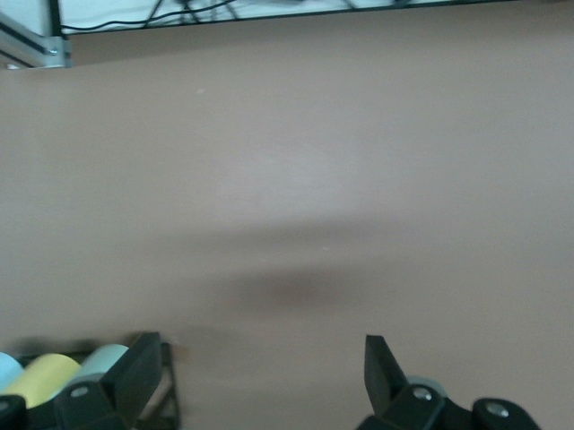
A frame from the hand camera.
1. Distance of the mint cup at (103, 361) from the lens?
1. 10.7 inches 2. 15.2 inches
2
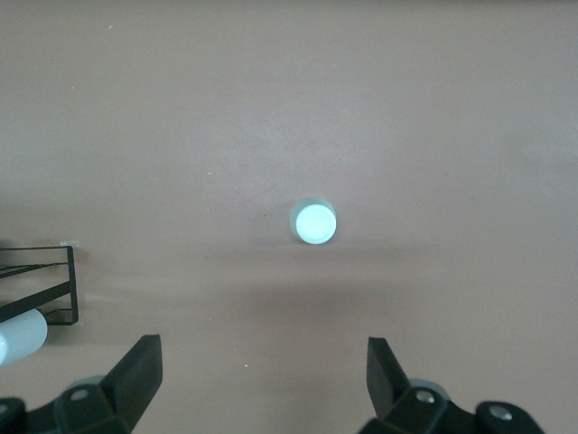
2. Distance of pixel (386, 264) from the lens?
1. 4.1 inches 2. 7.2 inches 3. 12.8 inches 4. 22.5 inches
4
